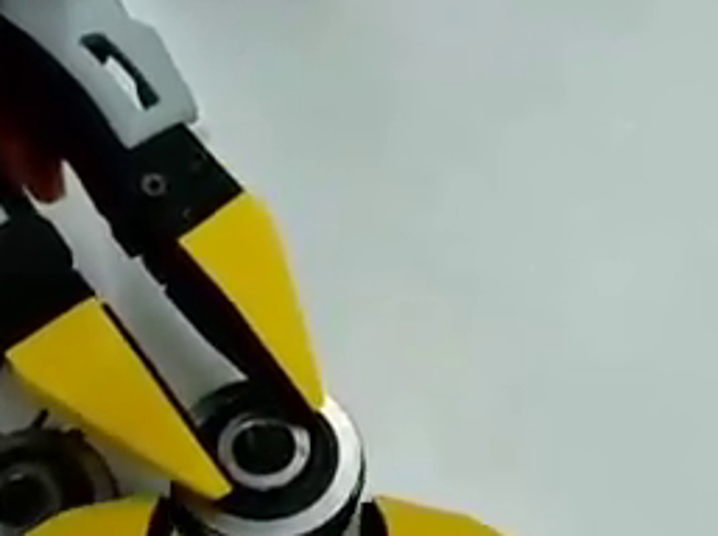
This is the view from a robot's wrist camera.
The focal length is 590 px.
- The spot at x=621, y=439 farther than the spot at x=300, y=420 by? Measure in mm.
- The spot at x=621, y=439 is 22 mm farther back.
- Find the distance between the spot at x=76, y=462 and the camera. Measure in mm.
- I'd estimate 113 mm.
- How much distance separates the camera from the spot at x=711, y=297? Measure in mm.
- It's about 186 mm away.
- Report the depth value at the spot at x=62, y=20. Measure in mm.
- Estimated at 112 mm.
- Guess how far the spot at x=149, y=403 is from the lens. Measure in mm.
- The spot at x=149, y=403 sits about 103 mm away.
- Please tell me the depth of the spot at x=325, y=481 as seen from the camera. Measure in mm.
- 117 mm from the camera.
